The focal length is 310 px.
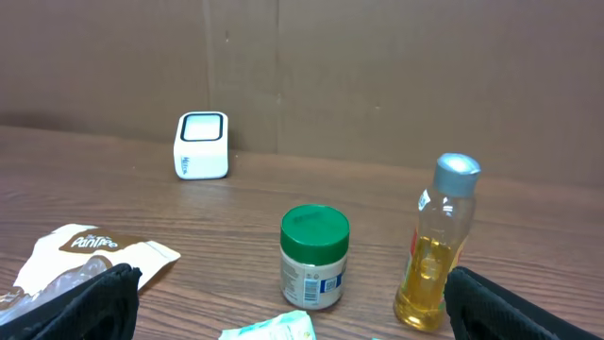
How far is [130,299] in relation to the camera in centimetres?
9.1

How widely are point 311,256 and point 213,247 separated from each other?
0.537 feet

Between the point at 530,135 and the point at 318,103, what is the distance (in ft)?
1.266

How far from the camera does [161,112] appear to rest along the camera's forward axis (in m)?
0.678

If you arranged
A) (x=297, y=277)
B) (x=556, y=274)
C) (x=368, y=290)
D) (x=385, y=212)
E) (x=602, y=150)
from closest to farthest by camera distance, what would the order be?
(x=297, y=277) < (x=368, y=290) < (x=556, y=274) < (x=385, y=212) < (x=602, y=150)

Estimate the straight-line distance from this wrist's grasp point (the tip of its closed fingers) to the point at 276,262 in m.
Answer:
0.277

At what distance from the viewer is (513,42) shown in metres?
0.489

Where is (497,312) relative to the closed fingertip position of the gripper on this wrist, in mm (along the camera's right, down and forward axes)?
(47, -1, -24)

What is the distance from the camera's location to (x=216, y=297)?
1.025 feet

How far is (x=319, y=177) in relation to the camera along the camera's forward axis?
565 mm

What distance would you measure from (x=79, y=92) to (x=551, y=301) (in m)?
0.921

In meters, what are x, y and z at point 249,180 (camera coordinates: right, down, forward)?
(-0.088, 0.021, 0.545)

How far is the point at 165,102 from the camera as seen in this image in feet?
2.185

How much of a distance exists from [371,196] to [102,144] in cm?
58.3

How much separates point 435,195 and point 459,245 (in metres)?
0.046

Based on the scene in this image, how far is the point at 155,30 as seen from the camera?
60.1 cm

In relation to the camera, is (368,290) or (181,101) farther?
(181,101)

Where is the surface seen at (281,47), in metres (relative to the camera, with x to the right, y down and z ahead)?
(-0.033, -0.224, 0.566)

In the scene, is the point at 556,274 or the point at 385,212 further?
the point at 385,212

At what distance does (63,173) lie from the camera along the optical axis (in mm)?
543

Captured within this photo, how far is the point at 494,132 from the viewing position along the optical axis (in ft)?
1.808

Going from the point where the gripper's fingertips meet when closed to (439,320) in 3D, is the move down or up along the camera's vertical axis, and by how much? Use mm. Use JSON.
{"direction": "down", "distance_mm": 105}

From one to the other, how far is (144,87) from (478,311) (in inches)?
28.68

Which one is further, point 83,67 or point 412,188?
point 83,67

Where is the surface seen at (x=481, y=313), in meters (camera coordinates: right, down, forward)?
(0.046, 0.037, 0.077)

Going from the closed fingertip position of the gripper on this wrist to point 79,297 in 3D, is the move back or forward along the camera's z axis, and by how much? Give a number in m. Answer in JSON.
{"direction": "back", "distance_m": 0.024}

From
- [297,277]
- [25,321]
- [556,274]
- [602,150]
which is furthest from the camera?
[602,150]
